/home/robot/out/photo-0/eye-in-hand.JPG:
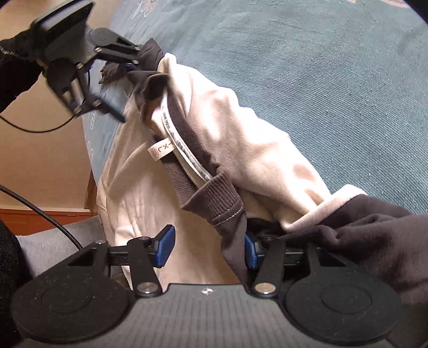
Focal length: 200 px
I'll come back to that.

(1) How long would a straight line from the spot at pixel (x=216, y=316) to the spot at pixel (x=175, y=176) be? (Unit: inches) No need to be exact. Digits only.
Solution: 6
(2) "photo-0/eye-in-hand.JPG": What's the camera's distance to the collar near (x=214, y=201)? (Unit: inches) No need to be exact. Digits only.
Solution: 5
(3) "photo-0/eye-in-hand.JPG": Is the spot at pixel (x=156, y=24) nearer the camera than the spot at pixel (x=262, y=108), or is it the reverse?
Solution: spot at pixel (x=262, y=108)
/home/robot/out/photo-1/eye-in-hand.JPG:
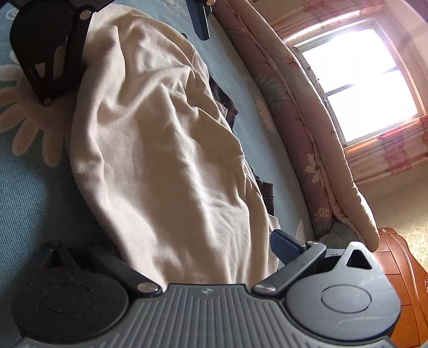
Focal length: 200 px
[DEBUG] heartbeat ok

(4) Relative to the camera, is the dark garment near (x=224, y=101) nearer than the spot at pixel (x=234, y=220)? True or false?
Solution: False
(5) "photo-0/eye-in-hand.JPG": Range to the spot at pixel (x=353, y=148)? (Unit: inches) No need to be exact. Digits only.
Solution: 4
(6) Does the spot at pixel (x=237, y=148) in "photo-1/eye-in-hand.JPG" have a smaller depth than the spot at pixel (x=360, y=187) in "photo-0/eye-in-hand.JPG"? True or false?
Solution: False
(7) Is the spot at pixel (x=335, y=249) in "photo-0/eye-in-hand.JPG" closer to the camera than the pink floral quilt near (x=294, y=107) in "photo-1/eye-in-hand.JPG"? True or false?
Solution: True
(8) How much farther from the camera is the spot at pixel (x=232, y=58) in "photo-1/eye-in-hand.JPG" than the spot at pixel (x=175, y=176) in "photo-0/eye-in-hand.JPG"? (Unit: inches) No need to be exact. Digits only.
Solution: 15
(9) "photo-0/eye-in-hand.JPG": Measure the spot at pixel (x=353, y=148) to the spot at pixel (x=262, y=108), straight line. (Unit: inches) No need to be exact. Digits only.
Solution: 3
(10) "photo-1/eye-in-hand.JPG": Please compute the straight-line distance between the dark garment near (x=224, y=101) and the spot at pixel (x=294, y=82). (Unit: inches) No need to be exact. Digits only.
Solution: 21
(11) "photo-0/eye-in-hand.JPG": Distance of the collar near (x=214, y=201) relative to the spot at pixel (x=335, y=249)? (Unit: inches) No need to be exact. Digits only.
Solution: 3
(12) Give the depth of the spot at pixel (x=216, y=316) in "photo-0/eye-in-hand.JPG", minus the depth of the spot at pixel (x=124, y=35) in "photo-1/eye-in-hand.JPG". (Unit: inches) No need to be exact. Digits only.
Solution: -5
